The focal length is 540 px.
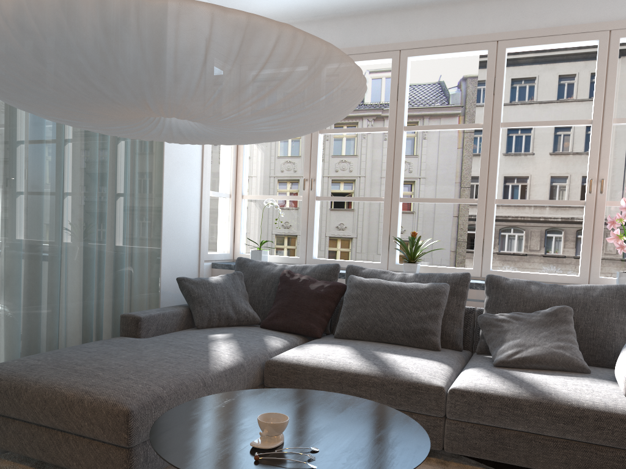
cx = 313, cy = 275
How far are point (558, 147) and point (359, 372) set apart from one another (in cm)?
5692

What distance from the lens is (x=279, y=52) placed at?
1.50 metres

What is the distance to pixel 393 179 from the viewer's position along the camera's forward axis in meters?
4.10

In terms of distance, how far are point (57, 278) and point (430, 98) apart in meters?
59.8

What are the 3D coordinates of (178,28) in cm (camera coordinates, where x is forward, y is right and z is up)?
(137, -34, 62)

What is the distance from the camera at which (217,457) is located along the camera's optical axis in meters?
1.43

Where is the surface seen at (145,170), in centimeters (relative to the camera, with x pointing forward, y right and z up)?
(361, -112, 70)

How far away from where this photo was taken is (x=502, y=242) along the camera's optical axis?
5595 cm

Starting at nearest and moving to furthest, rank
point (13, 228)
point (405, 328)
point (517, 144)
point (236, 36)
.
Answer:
point (236, 36) → point (13, 228) → point (405, 328) → point (517, 144)

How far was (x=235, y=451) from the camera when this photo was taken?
1.47m

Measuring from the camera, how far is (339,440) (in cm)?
159

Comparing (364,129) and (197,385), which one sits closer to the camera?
(197,385)

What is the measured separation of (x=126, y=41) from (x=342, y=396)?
1.37m

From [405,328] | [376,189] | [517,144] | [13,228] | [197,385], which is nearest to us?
[197,385]

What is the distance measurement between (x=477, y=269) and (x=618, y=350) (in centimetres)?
117

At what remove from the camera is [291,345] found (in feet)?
10.7

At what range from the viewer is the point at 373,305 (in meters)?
3.33

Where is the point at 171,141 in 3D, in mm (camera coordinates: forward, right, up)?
(2332, -611, 578)

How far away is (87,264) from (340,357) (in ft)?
5.27

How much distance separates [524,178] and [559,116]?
6.55m

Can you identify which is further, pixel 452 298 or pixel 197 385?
pixel 452 298

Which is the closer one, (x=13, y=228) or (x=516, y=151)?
(x=13, y=228)

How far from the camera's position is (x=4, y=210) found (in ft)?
8.88
